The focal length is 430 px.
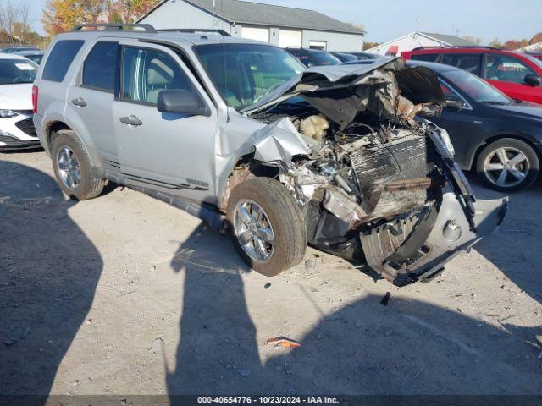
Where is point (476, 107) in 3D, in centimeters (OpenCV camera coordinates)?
(300, -139, 635)

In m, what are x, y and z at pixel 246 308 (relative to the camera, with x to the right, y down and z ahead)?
(-0.19, 0.84, 3.48)

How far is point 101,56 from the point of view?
16.4ft

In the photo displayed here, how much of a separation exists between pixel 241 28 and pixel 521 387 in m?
30.6

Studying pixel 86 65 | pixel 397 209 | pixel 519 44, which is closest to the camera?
pixel 397 209

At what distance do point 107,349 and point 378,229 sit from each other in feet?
7.35

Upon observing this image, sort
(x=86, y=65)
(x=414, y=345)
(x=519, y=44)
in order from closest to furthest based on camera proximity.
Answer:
(x=414, y=345) < (x=86, y=65) < (x=519, y=44)

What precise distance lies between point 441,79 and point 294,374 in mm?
5541

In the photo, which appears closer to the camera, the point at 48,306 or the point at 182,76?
the point at 48,306

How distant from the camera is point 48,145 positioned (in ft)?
19.3

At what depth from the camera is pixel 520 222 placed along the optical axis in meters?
5.17

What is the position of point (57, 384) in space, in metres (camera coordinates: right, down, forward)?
(-1.34, 1.14, 2.72)

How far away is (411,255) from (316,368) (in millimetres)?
1537

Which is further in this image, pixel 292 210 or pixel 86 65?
pixel 86 65

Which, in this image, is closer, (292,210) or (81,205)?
(292,210)

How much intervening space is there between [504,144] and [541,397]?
438 centimetres

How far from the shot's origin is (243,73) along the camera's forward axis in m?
4.46

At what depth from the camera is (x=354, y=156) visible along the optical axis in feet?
11.8

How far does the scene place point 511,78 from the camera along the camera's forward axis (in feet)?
28.0

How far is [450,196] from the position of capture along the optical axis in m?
3.97

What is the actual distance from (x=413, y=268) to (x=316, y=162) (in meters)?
1.18

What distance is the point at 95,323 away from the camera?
3303 mm

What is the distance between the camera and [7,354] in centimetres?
296
